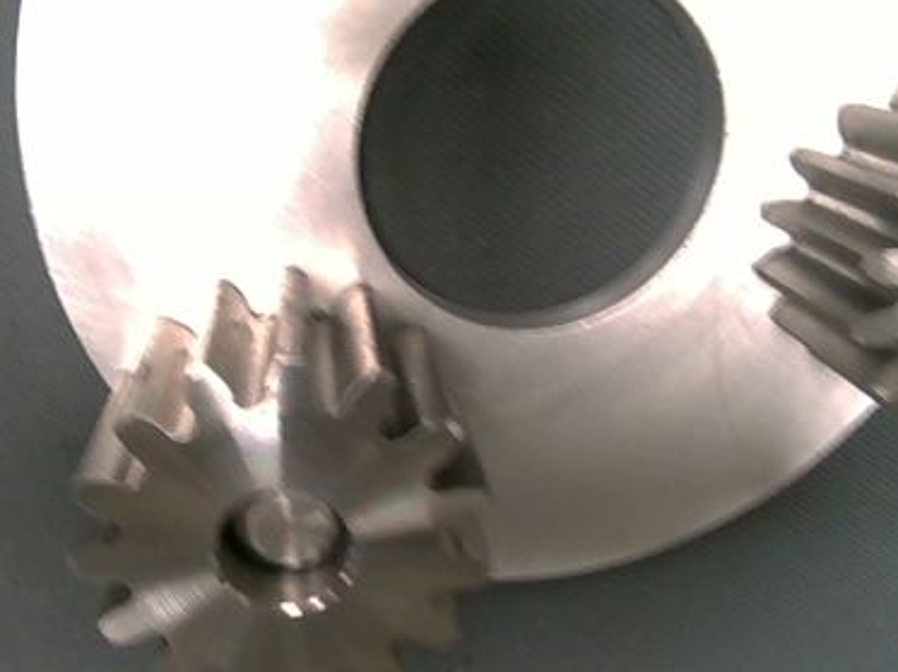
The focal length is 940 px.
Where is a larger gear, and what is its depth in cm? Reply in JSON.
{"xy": [280, 470], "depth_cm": 10.5}
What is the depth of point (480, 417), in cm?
14.5
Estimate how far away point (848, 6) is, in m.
0.124
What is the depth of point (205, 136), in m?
0.124
